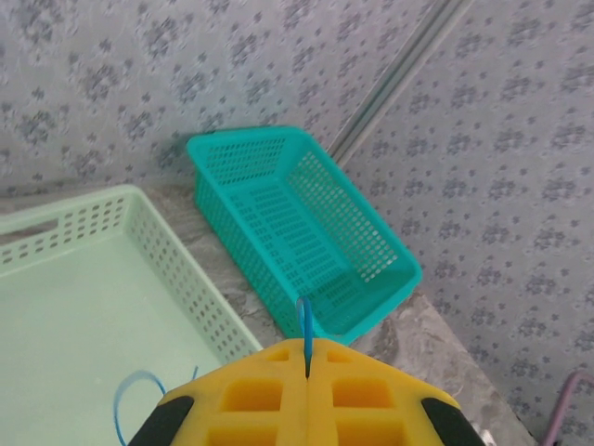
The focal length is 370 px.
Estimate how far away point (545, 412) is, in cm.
68.3
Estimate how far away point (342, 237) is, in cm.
66.5
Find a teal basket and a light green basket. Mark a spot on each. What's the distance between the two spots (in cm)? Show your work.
Teal basket: at (293, 222), depth ≈ 66.5 cm
Light green basket: at (106, 297), depth ≈ 42.6 cm
Gap in the image plane ≈ 23.4 cm
Depth gap = 66.5 - 42.6 = 23.9 cm
Straight-line distance = sqrt(gap in the image plane^2 + depth gap^2) = sqrt(23.4^2 + 23.9^2) = 33.4 cm
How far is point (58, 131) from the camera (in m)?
0.428
